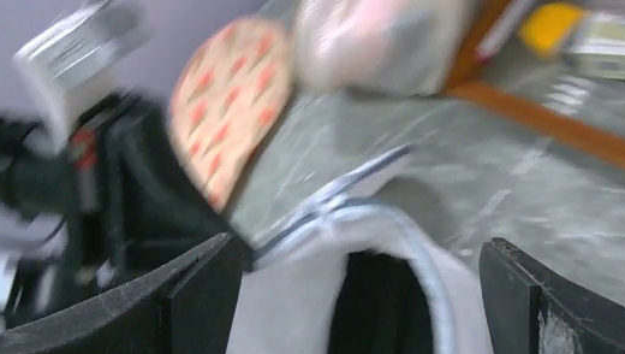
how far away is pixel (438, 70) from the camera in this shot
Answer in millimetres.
From the lens, pixel (438, 70) is about 445 mm away.
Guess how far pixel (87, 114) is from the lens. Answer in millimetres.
Along the camera's viewing axis, pixel (87, 114) is 289 mm out.
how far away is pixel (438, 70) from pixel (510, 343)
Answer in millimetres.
Between pixel (510, 343) and pixel (438, 70), the distance is 366 mm.
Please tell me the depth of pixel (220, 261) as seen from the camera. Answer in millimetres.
Looking through the camera, pixel (220, 261) is about 132 mm away.
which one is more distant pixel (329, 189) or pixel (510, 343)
Depth comparison of pixel (329, 189) and pixel (510, 343): the farther is pixel (329, 189).
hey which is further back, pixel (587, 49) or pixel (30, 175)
Of the two, pixel (587, 49) and pixel (30, 175), the farther is pixel (587, 49).
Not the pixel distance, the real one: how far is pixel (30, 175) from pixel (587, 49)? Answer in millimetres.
Taking depth into account, pixel (30, 175) and pixel (587, 49) are 382 mm apart.
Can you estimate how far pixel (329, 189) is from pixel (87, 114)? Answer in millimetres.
The Euclidean distance from pixel (87, 114) to pixel (329, 189) measures 156 mm.
